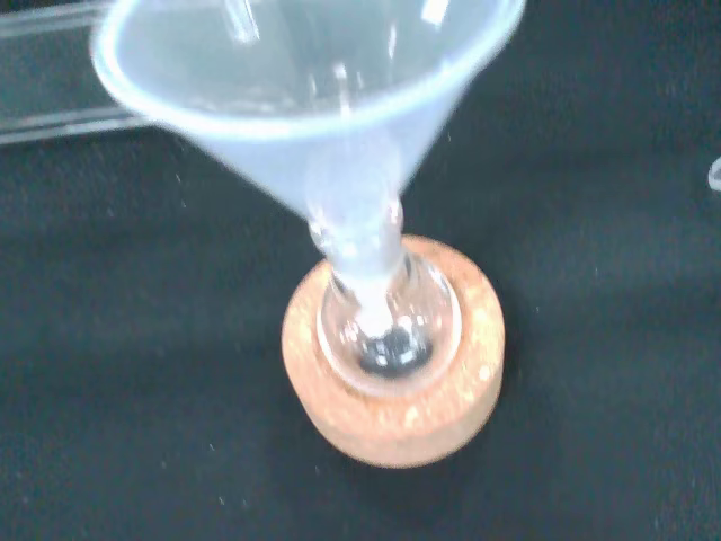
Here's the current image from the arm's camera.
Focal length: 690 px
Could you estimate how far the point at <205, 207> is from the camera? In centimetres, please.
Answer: Its depth is about 32.0 centimetres.
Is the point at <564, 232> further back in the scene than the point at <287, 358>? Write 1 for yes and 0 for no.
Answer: 1
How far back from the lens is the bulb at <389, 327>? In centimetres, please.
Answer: Roughly 21.9 centimetres.
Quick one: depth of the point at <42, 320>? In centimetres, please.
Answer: I'd say 29.8 centimetres.
